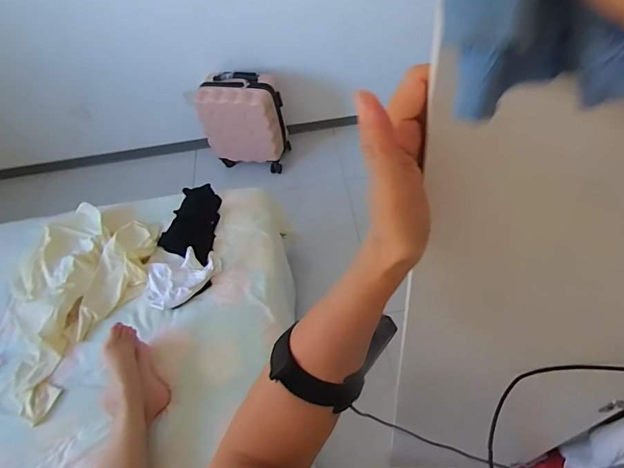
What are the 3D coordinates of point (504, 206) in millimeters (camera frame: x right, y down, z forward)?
(288, -40, 560)

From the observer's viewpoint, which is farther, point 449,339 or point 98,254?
point 98,254

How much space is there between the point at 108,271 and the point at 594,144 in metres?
1.215

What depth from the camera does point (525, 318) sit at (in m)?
0.555

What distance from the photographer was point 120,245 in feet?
4.092

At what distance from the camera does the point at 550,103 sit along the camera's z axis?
1.635 feet

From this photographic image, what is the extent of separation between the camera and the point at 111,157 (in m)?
2.174

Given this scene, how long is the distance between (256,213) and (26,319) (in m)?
0.661

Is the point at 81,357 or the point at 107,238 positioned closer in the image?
the point at 81,357

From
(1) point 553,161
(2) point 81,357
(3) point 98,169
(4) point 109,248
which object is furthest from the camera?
(3) point 98,169

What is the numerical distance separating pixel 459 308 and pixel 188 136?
7.657ft

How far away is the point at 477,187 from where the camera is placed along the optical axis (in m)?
0.564

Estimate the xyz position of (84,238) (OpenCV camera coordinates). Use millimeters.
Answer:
(-651, 11, 1266)

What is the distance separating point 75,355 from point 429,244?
982mm

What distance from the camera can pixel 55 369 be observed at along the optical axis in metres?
1.097

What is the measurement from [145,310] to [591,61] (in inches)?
47.66

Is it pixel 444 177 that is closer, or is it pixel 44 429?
pixel 444 177

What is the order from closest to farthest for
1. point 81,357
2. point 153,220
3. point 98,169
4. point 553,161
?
point 553,161 → point 81,357 → point 153,220 → point 98,169

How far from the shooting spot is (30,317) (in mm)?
1159

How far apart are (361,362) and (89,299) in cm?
109.2

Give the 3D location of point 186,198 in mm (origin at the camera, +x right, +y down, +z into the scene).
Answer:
(-410, -119, 1404)

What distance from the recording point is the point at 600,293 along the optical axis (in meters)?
0.497

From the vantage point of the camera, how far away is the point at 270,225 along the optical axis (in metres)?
1.357
